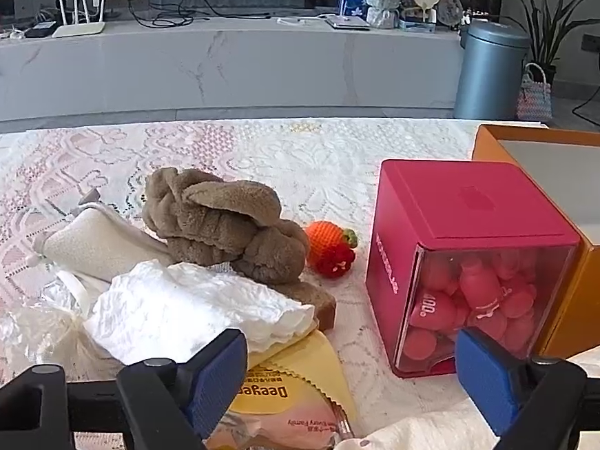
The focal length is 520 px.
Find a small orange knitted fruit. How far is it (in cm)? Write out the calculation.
Pixel: (330, 243)
Endpoints: (329, 222), (335, 278)
Size in the image = √((335 - 329)² + (278 - 222)²) = 56 px
Physical size ≈ 4.9 cm
Distance = focal length × physical size / size in the image = 520 × 4.9 / 56 = 45.5 cm
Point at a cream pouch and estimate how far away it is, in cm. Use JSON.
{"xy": [94, 245], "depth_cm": 34.7}
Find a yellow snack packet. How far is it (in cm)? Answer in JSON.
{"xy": [280, 404], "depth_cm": 26.2}
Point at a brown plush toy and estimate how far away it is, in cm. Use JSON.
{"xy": [225, 221], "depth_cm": 34.9}
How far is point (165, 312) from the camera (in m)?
0.284
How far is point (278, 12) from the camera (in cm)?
192.1
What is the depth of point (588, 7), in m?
2.212
